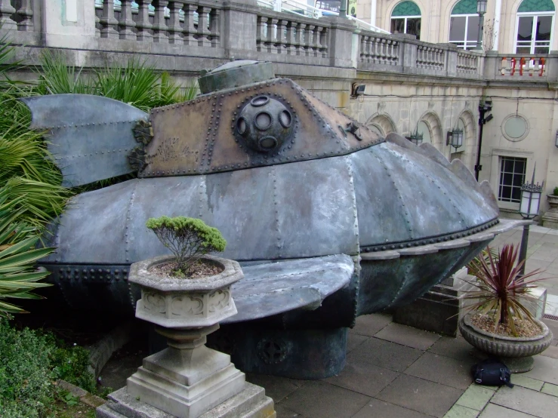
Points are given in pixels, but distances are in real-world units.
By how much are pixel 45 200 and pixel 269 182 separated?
2.06 meters

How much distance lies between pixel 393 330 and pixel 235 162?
11.8 feet

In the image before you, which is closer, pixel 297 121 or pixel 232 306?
pixel 232 306

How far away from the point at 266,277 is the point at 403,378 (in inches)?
106

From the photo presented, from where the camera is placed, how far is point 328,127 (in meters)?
5.76

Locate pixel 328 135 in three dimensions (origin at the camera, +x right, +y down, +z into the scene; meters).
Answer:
(0.45, -0.66, 5.75)

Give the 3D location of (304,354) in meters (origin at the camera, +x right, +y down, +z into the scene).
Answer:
(0.26, 1.45, 6.37)

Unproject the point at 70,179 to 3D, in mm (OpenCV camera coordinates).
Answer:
(-1980, -276, 6086)

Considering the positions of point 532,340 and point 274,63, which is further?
point 274,63

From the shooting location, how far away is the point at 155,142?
617 centimetres

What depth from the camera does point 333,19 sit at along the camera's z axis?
11.7 m

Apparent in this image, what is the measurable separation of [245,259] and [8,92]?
3058mm

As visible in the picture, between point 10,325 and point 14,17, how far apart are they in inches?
142

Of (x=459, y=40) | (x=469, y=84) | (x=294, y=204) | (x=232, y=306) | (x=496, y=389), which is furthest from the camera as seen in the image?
(x=459, y=40)

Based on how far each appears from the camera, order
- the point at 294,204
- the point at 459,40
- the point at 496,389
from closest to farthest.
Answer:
the point at 294,204 < the point at 496,389 < the point at 459,40

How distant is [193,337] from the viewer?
13.2 ft

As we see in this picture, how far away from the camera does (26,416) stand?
4234mm

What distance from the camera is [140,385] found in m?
4.21

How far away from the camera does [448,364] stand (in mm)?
7164

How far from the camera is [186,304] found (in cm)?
380

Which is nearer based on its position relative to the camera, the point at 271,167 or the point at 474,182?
the point at 271,167

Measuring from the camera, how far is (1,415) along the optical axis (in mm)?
4062

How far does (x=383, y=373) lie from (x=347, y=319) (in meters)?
1.49
